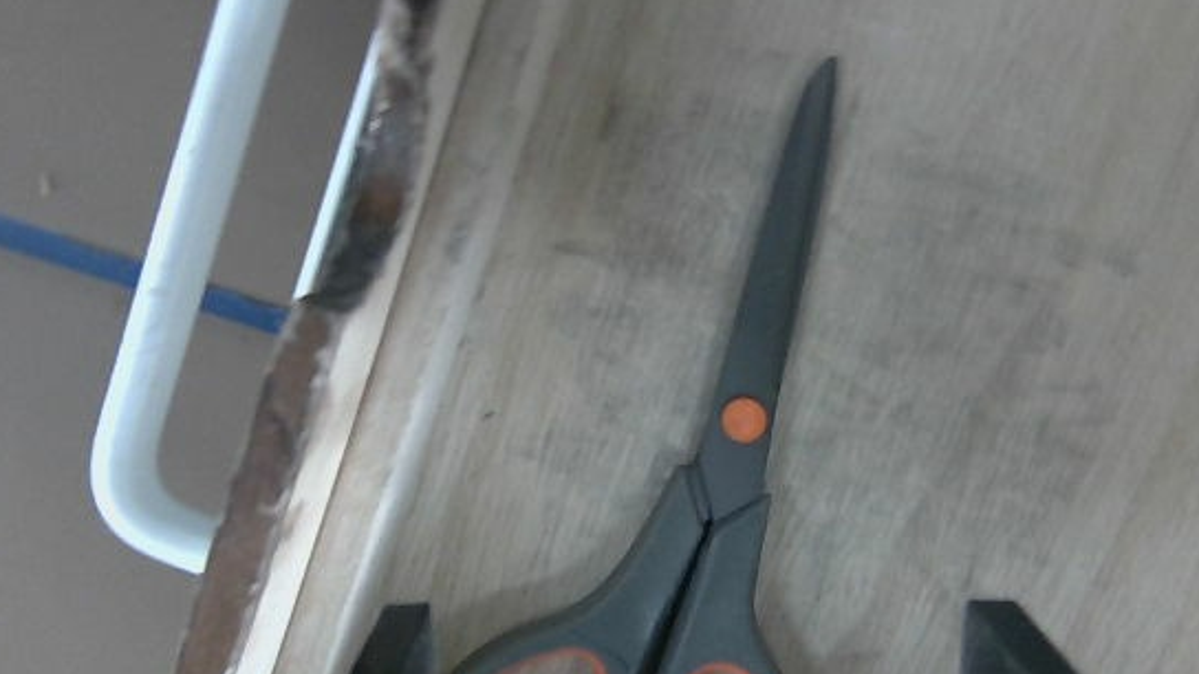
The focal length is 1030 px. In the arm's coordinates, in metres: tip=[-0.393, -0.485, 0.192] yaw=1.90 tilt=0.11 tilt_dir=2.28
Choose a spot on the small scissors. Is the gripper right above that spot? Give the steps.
Small scissors: at (668, 622)
Going straight down, the gripper lands at: (649, 493)
Gap right in the image ~ 0.004 m
Gap up in the image ~ -0.029 m
Image right, in the arm's axes = (cos(yaw), sin(yaw)) = (cos(1.90), sin(1.90)) = (-0.323, 0.946)
Image up, in the arm's axes = (-sin(yaw), cos(yaw)) = (-0.946, -0.323)
Move = gap right * image right + gap up * image up = 0.004 * (-0.323, 0.946) + (-0.029) * (-0.946, -0.323) = (0.026, 0.013) m
Target = tip + move = (-0.393, -0.485) + (0.026, 0.013) = (-0.367, -0.472) m
Length of the move = sqrt(0.026**2 + 0.013**2) = 0.029 m
Lined up (within 0.02 m)? 0.029 >= 0.02, so no
